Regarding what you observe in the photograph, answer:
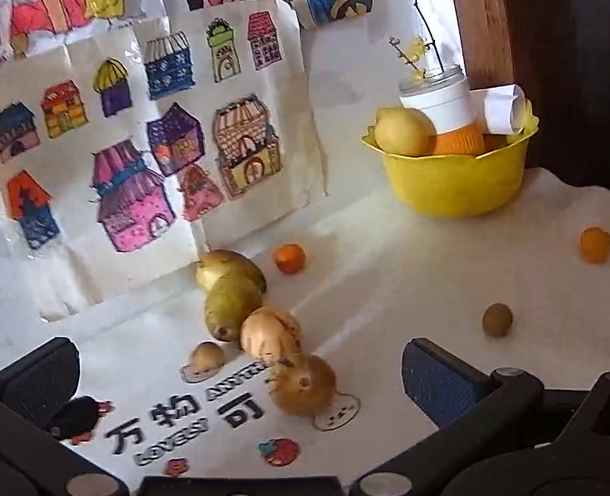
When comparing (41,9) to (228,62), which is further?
(228,62)

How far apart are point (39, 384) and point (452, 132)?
1.636 ft

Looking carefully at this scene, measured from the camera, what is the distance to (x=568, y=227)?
0.494 m

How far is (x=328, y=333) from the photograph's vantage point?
0.449 meters

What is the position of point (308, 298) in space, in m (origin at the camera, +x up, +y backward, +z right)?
(-0.050, -0.499, 0.004)

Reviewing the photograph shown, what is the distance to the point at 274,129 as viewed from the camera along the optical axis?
549 mm

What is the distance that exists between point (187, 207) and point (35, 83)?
0.201m

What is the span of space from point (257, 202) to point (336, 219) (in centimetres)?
11.0

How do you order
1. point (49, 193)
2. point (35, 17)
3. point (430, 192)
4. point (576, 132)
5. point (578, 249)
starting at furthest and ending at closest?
1. point (576, 132)
2. point (430, 192)
3. point (578, 249)
4. point (49, 193)
5. point (35, 17)

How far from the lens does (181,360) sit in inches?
17.67

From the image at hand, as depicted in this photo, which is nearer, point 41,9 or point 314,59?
point 41,9

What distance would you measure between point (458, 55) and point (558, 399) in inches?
24.36

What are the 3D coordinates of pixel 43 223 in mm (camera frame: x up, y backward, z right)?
(22, -436, -250)

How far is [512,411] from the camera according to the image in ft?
0.257

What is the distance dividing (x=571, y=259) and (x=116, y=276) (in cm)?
46.0

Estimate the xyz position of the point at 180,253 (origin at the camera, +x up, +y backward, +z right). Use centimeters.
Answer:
(-0.6, -51.9, -13.2)

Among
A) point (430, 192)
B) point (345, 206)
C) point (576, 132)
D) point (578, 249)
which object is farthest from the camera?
point (576, 132)

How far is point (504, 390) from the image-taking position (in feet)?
0.281

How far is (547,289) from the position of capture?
0.425 metres

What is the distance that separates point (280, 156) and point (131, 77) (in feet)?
0.643

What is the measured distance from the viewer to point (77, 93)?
0.408 meters

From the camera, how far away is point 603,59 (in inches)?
24.98

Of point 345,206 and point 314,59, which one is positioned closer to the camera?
point 314,59
